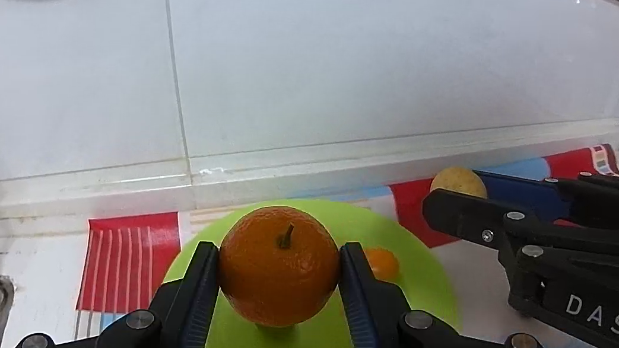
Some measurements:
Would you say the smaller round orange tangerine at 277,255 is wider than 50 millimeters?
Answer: No.
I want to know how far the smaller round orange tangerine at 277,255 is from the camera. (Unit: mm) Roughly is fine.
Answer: 99 millimeters.
